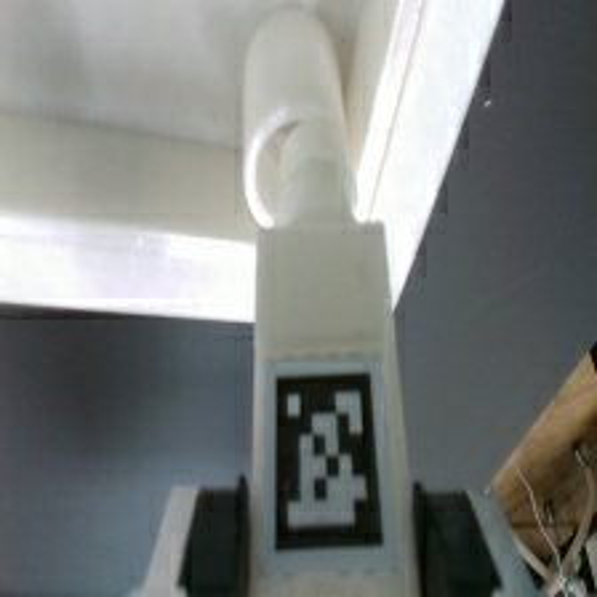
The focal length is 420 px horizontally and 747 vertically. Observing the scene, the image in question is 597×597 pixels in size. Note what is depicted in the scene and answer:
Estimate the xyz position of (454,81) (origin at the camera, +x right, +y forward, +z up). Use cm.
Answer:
(4.3, 11.9, 3.4)

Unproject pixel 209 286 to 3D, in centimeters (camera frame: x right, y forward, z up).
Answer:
(-3.4, 15.1, 0.1)

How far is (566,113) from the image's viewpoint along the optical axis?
0.545 feet

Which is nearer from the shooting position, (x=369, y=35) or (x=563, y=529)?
(x=369, y=35)

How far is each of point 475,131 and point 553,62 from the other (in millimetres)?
29

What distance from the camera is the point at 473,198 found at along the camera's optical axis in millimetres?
184

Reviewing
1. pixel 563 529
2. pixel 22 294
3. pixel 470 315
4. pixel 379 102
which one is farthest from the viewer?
pixel 563 529

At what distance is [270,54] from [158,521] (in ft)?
0.819

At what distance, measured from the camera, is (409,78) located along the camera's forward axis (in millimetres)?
118

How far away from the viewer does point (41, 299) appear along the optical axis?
14.7 cm

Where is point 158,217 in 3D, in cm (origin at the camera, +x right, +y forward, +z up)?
(-4.7, 13.9, 1.4)

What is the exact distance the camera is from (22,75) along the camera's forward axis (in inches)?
5.39

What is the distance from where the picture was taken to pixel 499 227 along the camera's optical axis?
7.63 inches

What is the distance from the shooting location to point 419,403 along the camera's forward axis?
0.263 m

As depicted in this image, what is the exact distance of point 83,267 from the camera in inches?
5.56

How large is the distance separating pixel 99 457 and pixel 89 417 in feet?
0.095

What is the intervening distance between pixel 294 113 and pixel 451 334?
147 mm

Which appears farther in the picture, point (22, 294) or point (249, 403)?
point (249, 403)

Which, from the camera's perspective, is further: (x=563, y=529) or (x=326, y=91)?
(x=563, y=529)

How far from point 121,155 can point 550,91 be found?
15.8cm

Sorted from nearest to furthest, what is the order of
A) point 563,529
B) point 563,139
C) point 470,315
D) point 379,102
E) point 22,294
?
point 379,102 → point 22,294 → point 563,139 → point 470,315 → point 563,529

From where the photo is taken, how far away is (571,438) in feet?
6.976

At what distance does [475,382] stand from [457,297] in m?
0.057
